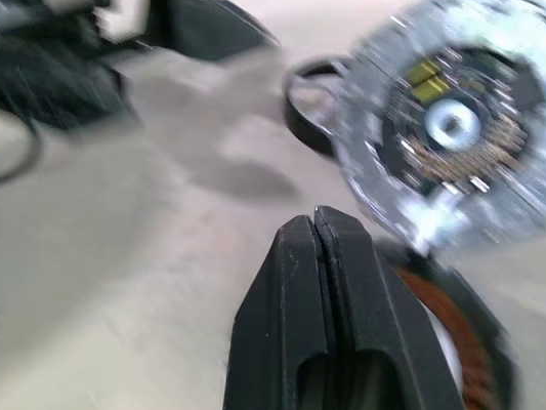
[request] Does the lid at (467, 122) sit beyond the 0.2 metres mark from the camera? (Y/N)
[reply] N
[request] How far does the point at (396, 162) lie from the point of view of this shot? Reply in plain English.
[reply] 0.140 metres or so.
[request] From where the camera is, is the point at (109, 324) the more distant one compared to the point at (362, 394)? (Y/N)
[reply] Y
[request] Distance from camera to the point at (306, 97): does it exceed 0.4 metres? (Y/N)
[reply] N
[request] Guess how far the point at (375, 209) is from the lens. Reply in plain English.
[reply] It's roughly 0.142 metres from the lens.
